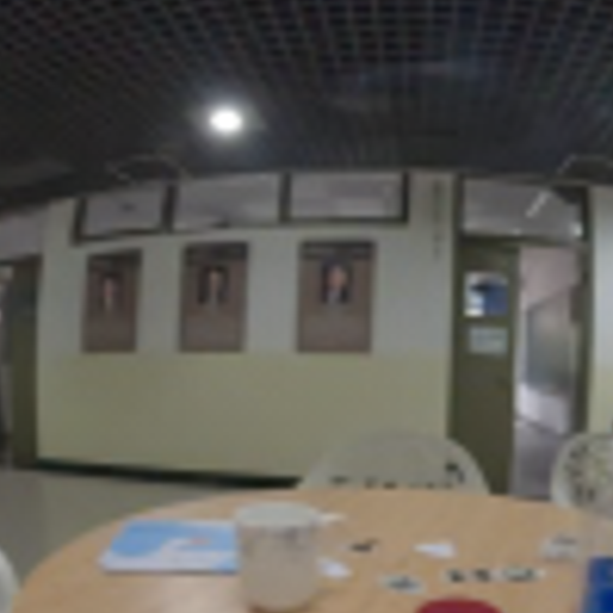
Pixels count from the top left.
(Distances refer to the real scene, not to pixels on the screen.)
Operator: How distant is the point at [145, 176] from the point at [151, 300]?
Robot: 0.98 m
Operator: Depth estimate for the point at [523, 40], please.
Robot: 2.17 m
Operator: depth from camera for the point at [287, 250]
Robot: 4.10 m
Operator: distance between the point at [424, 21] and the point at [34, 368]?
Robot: 3.95 m
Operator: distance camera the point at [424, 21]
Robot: 2.16 m
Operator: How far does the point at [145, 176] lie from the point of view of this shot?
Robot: 4.00 m
